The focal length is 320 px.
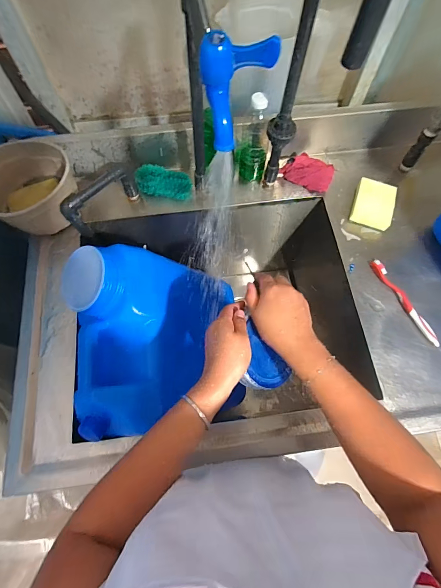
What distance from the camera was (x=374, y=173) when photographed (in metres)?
0.71

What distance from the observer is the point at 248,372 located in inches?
17.46

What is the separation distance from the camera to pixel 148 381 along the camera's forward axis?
521mm

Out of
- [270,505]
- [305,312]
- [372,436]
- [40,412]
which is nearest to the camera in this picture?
[270,505]

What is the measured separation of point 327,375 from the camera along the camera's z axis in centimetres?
38.1

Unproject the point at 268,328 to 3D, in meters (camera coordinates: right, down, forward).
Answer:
(0.065, 0.046, 0.421)

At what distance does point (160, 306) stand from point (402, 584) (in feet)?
1.49

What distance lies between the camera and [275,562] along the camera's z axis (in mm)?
224

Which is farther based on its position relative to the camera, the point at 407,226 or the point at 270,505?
the point at 407,226

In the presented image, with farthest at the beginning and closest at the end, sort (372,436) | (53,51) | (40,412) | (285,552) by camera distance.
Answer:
(53,51) > (40,412) > (372,436) > (285,552)

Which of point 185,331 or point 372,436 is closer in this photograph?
point 372,436

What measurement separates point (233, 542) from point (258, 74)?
26.04 inches

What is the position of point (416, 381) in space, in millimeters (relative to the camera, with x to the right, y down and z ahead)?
(341, 151, 548)

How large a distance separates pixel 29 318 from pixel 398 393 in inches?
26.32

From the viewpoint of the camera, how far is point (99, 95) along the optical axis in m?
0.69

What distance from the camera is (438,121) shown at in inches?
22.75

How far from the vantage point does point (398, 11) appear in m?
0.56

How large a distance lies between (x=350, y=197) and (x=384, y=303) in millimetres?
242

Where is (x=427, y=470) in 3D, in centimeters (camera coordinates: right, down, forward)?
(21.5, 18.4, 32.7)

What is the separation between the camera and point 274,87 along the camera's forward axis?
56.1 centimetres

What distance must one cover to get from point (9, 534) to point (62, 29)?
3.107 feet

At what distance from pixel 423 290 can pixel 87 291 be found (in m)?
0.62
